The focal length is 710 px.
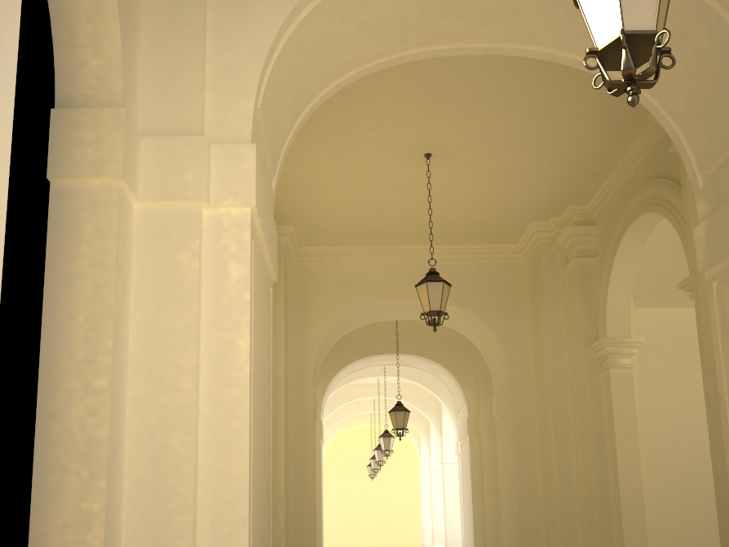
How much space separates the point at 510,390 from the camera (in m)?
12.8

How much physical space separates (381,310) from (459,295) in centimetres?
156

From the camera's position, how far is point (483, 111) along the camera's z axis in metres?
9.37

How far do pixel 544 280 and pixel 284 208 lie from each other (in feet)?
15.1

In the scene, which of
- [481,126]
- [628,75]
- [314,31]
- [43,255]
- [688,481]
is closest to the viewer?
[628,75]

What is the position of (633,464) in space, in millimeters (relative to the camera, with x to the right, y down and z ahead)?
(4014, 2826, 10391)

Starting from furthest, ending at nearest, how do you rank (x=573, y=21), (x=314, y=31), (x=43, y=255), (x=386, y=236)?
(x=386, y=236)
(x=573, y=21)
(x=314, y=31)
(x=43, y=255)

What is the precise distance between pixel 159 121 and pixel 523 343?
970 cm

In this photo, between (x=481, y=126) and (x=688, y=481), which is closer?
(x=481, y=126)

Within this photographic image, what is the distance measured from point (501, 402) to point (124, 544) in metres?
10.3

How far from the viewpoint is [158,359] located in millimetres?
4191

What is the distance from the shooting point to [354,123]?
9.55 m

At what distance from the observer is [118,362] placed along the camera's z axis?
4.00 metres

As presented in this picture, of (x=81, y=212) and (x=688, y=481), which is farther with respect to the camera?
(x=688, y=481)

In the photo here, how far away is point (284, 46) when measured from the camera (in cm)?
529

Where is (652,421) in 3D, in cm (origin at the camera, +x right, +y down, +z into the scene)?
(706, 361, 1721)

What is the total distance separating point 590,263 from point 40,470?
9.84 metres

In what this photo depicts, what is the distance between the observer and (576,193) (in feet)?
38.1

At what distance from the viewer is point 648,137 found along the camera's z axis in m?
9.87

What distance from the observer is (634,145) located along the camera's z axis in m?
10.2

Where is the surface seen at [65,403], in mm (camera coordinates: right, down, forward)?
(-1621, 701, 3793)

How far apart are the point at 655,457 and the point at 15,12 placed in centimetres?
1805

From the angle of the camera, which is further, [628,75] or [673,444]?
[673,444]
